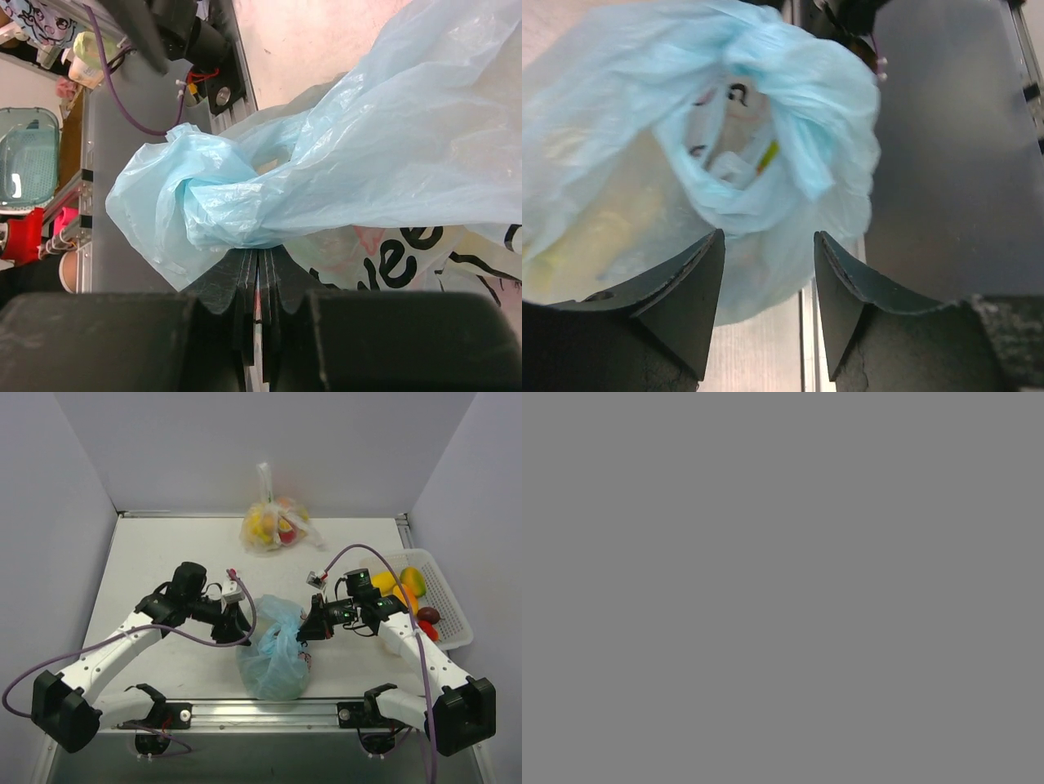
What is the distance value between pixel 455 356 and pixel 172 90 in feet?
2.101

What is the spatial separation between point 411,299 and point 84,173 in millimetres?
876

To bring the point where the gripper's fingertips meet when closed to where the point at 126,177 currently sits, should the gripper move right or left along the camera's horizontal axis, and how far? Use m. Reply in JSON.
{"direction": "left", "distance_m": 0.052}

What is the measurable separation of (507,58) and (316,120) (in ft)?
0.221

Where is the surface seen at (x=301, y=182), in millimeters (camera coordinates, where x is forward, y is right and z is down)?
(101, 13, -4)

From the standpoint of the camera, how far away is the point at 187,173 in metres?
0.122

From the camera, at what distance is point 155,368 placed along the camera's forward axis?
0.029 meters

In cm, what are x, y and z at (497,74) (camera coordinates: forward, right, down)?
(10.7, 8.0, -4.1)

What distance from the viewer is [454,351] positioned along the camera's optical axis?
0.029 meters

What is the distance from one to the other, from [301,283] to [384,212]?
0.036 metres

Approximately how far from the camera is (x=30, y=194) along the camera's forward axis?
1256 millimetres

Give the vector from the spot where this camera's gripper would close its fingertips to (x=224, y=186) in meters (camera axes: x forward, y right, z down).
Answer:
(-0.037, -0.009, -0.022)

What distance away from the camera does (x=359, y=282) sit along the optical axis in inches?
6.20

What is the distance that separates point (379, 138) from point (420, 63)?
0.035 metres

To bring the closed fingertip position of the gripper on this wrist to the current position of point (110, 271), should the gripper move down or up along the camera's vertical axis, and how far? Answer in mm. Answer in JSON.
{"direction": "down", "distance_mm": 132}

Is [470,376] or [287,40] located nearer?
[470,376]

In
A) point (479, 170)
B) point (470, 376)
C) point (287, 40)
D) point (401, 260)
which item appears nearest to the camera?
point (470, 376)

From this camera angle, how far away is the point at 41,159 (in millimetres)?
1301

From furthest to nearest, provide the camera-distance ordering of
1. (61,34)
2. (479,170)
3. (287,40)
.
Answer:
1. (61,34)
2. (287,40)
3. (479,170)

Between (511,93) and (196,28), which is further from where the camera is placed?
(196,28)

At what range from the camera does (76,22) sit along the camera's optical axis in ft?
2.263

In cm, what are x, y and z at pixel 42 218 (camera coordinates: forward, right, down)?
(93.8, -63.9, 6.9)

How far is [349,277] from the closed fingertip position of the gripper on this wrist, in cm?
5.5

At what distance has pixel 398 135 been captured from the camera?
98 mm

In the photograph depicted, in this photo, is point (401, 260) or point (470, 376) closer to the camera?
point (470, 376)

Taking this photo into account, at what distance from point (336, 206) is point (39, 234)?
1.043 m

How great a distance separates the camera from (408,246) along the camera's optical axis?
0.139m
